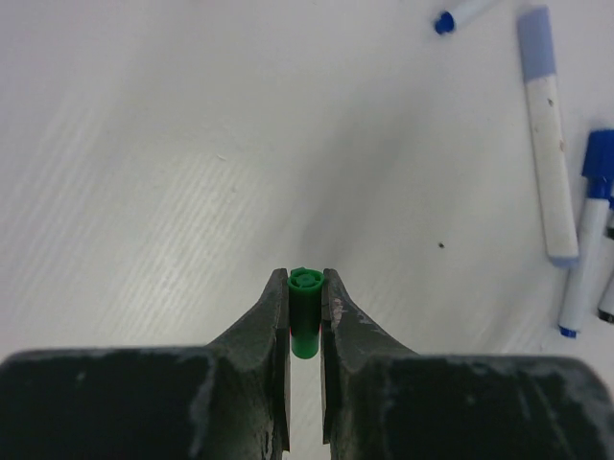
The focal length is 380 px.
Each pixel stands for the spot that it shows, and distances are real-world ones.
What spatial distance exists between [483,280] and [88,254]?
191 millimetres

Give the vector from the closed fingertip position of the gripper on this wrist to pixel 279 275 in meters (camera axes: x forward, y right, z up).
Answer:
(-0.011, -0.010, 0.002)

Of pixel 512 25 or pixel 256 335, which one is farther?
pixel 512 25

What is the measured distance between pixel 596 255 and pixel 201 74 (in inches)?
8.30

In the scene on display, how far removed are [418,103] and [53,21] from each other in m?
0.164

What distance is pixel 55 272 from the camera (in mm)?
171

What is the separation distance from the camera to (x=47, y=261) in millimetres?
170

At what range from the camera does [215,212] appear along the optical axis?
17.4cm

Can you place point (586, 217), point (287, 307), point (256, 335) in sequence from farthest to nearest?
1. point (586, 217)
2. point (287, 307)
3. point (256, 335)

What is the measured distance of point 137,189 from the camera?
170 mm

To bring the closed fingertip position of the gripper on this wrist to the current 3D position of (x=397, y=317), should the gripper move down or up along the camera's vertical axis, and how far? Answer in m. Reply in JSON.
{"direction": "down", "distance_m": 0.025}

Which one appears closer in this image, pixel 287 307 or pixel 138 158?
pixel 287 307

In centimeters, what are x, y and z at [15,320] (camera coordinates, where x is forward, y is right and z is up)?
(17.2, -13.8, -4.3)

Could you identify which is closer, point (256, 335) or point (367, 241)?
point (256, 335)

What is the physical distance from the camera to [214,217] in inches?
6.85

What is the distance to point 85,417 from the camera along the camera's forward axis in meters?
0.031

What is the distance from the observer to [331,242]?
0.180 metres

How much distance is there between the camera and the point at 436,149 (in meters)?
0.179

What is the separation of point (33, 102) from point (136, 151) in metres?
0.048

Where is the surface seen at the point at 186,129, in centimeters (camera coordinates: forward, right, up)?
(16.8, -5.7, 4.5)

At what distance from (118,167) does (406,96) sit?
0.446 ft

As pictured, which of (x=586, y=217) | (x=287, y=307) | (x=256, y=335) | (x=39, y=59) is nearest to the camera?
(x=256, y=335)

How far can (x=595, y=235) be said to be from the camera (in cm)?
18.4

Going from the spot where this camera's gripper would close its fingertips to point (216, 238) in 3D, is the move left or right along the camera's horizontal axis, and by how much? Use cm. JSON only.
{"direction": "left", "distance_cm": 4.3}

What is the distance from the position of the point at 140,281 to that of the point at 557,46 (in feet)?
0.748

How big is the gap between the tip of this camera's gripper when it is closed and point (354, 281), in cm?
4.1

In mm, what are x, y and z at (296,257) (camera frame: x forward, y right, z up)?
(179, -8, -13)
